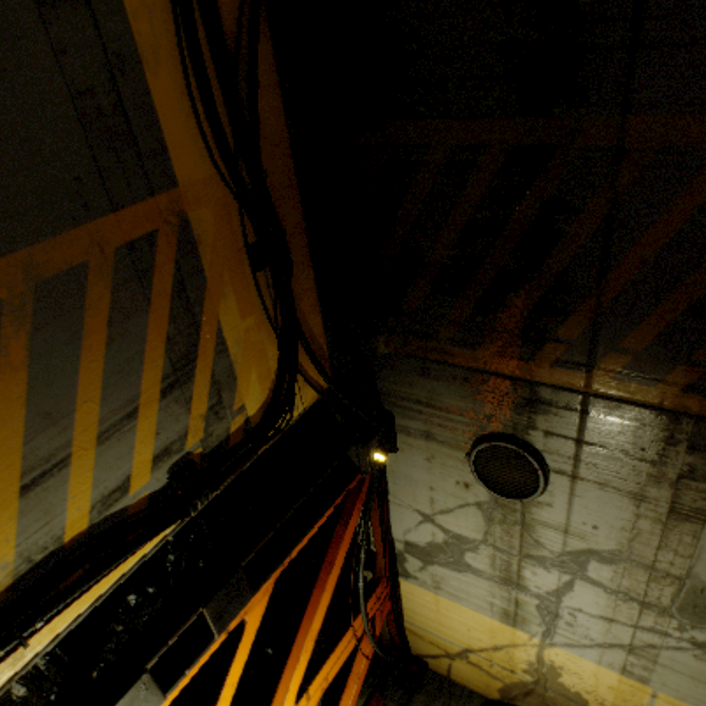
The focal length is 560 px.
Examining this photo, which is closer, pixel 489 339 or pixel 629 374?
pixel 629 374

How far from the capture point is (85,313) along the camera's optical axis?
10.4ft

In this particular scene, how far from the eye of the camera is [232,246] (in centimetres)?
400

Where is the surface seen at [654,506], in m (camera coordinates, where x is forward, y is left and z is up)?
(4.85, -2.69, -1.39)

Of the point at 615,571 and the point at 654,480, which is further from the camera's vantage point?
the point at 615,571

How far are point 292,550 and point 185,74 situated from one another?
3942mm

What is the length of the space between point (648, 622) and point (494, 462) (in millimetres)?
2374

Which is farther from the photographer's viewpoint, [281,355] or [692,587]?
[692,587]

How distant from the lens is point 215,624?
4448 millimetres

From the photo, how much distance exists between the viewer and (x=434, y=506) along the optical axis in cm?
652

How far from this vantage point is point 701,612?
201 inches

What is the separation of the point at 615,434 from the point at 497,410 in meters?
1.05

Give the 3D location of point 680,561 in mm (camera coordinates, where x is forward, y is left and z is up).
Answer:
(4961, -3036, -1937)

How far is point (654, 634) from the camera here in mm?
5571

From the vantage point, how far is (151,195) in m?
3.41

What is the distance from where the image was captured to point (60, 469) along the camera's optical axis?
317cm

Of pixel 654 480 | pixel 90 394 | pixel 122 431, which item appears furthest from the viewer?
pixel 654 480

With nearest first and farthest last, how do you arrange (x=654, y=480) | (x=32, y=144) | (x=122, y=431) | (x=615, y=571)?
(x=32, y=144), (x=122, y=431), (x=654, y=480), (x=615, y=571)

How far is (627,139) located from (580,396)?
2.01 meters

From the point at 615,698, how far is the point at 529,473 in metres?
3.55

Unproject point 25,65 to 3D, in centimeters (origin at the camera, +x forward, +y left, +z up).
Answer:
(276, 149, 129)

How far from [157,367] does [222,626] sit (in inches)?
93.8

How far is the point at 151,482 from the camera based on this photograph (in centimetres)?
372
